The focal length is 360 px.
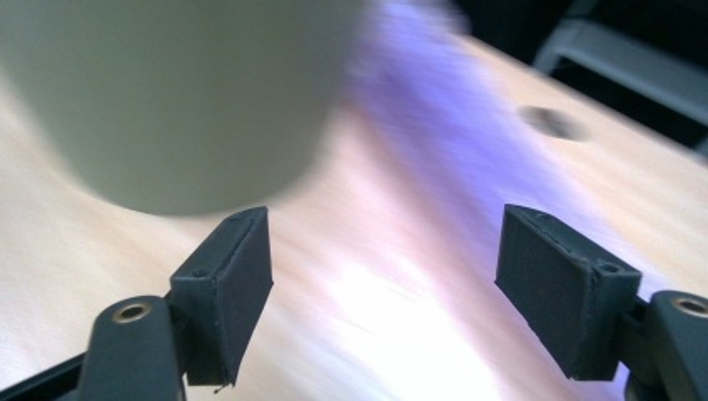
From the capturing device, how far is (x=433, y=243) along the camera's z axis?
0.698ft

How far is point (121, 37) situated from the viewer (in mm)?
113

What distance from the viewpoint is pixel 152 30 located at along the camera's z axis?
0.372 feet

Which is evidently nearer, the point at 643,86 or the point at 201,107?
the point at 201,107

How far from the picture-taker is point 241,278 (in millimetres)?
76

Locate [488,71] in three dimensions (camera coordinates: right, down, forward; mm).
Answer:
(145, -139, 387)

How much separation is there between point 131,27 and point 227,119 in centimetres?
4.6

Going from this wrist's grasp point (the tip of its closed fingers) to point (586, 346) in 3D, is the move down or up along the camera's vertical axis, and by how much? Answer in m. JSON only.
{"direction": "down", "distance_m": 0.021}

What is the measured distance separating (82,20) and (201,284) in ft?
0.327

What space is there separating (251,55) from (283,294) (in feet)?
0.343

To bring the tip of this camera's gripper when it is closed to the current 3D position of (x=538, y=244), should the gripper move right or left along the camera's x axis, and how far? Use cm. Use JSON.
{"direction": "right", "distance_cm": 3.3}

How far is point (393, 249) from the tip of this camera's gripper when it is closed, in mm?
94

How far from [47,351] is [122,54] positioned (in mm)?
112

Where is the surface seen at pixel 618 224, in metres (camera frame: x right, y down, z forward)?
(0.195, 0.018, 0.264)

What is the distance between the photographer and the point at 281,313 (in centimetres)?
16.5

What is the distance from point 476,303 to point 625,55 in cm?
185.1

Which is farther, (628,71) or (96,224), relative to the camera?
(628,71)

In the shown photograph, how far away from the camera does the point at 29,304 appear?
0.143 meters

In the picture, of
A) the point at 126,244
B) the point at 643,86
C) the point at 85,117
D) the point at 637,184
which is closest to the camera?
the point at 85,117

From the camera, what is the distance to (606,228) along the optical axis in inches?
10.21

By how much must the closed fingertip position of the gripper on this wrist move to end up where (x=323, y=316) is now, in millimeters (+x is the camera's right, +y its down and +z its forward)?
(-23, 47, 56)

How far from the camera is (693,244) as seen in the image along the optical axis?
0.880 ft

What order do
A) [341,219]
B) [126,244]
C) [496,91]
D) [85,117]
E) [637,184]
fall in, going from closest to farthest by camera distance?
[85,117] → [126,244] → [341,219] → [637,184] → [496,91]

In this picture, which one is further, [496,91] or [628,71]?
[628,71]

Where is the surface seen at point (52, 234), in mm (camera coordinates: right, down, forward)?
(-136, 16, 163)

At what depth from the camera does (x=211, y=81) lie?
0.133m
